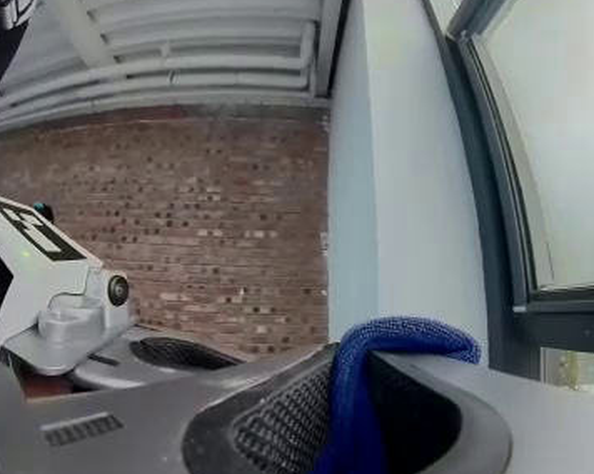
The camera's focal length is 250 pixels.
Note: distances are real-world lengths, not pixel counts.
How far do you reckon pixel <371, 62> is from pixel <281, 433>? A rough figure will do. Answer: about 32 inches
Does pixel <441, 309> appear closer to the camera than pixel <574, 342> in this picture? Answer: nope
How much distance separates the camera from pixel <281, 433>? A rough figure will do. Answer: about 3 inches
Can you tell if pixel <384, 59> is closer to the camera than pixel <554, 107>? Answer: nope
